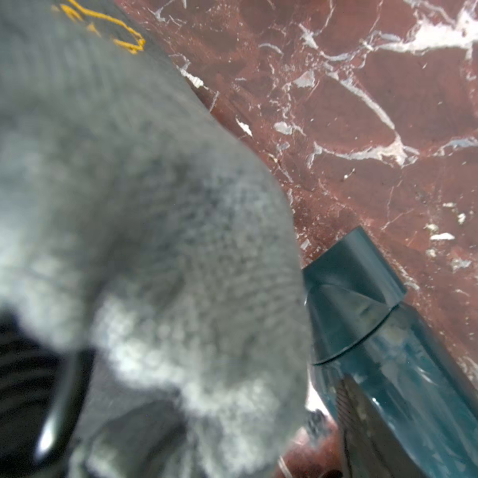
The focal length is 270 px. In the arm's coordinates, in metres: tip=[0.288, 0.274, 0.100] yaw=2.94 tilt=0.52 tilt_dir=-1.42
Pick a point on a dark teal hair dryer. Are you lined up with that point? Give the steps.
Dark teal hair dryer: pixel (419, 425)
Going straight down, the gripper lands at: (300, 318)
Offset right in the picture ≈ 0.056 m
Offset up in the picture ≈ -0.022 m
Picture right, in the arm's axes = (cos(yaw), sin(yaw)) = (cos(2.94), sin(2.94)) = (-0.980, 0.200)
Picture up, in the arm's axes = (-sin(yaw), cos(yaw)) = (-0.200, -0.980)
Move = offset right × picture right + offset up × picture up = 0.056 × (-0.980, 0.200) + (-0.022) × (-0.200, -0.980) = (-0.050, 0.033) m
New position = tip + move = (0.288, 0.274) + (-0.050, 0.033) = (0.238, 0.307) m
Distance to move = √((-0.050)² + 0.033²) = 0.060 m
Lined up (within 0.02 m)? 0.060 ≥ 0.02, so no
